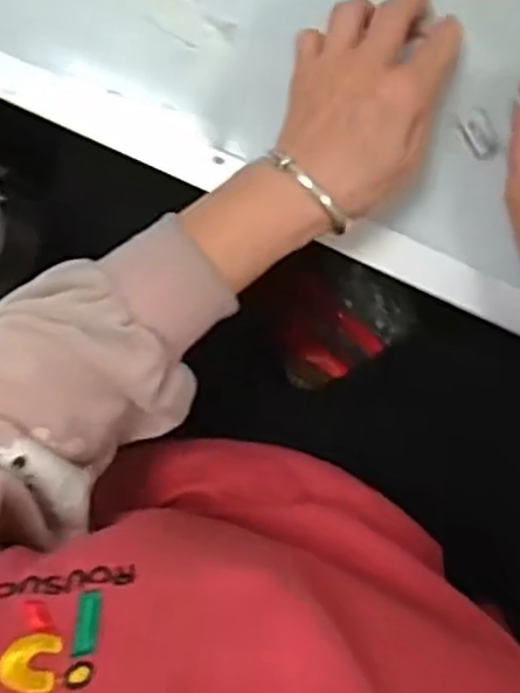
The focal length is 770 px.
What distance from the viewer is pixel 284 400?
78.9 cm

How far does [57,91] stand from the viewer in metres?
0.436

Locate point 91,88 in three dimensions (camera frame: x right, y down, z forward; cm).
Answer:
(-9.9, -15.3, 43.8)

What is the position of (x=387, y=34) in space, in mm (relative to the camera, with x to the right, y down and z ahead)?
(68, -166, 382)

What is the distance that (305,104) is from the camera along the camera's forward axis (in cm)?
37.5

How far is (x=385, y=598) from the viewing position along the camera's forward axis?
33.2 cm

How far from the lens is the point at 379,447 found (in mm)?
745

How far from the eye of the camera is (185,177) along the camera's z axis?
1.441ft

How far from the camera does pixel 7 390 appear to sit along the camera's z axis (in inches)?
13.04

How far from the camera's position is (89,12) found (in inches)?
17.00

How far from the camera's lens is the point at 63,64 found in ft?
1.428

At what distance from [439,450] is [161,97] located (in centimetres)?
42.2

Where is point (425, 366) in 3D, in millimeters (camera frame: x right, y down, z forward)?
(154, 14, 715)
